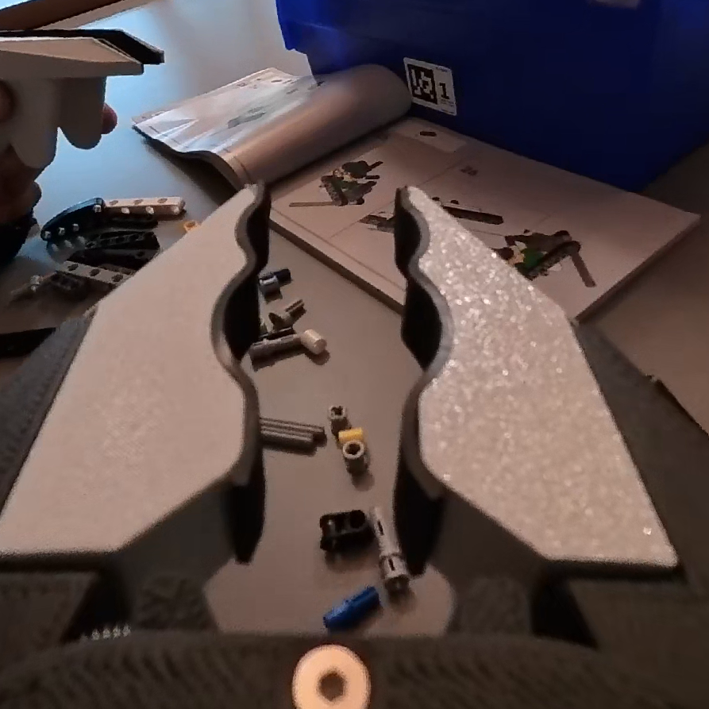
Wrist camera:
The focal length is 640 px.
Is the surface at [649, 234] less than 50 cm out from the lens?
yes

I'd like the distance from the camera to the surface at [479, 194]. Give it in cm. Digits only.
31.5

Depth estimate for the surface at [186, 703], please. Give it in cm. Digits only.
5.4

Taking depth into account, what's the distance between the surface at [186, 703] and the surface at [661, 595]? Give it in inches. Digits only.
1.7

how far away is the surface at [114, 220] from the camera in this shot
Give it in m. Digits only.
0.357

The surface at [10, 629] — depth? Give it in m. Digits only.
0.061

